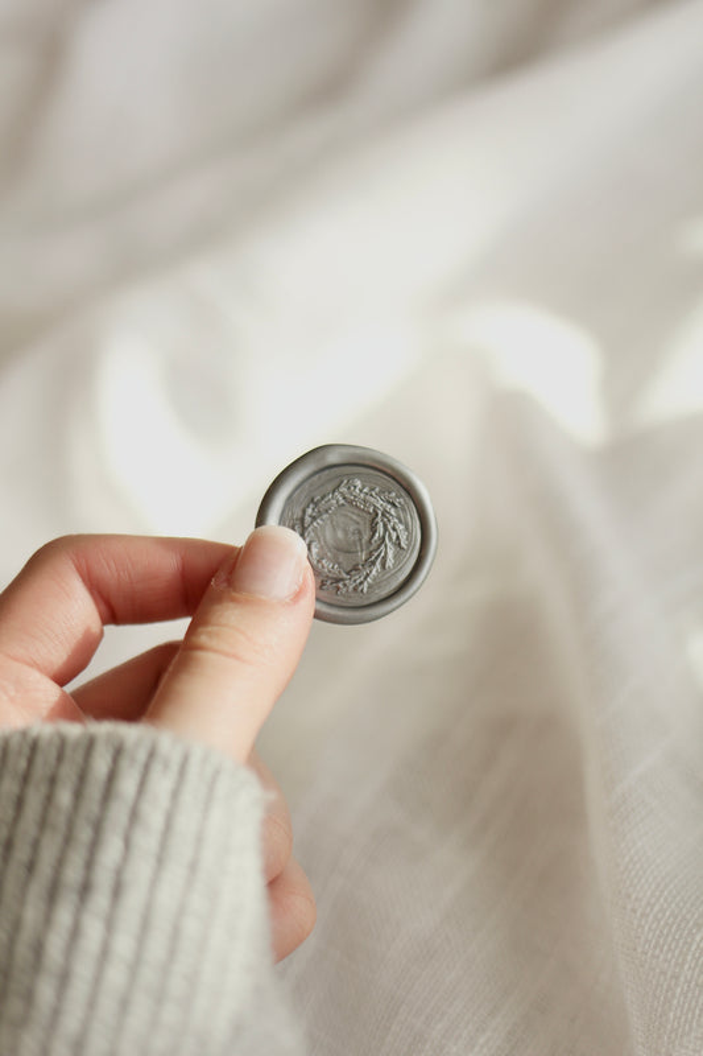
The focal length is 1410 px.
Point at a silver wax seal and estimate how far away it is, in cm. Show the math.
Position in the image: (356, 528)
Edges: (310, 452), (401, 603)
Apparent size = √((401 − 310)² + (603 − 452)²) = 176 px
True size ≈ 2.8 cm
Depth = focal length × true size ÷ apparent size = 1410 × 2.8 ÷ 176 = 22.4 cm
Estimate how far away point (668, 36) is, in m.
0.271
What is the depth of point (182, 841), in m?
0.172
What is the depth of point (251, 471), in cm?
26.6
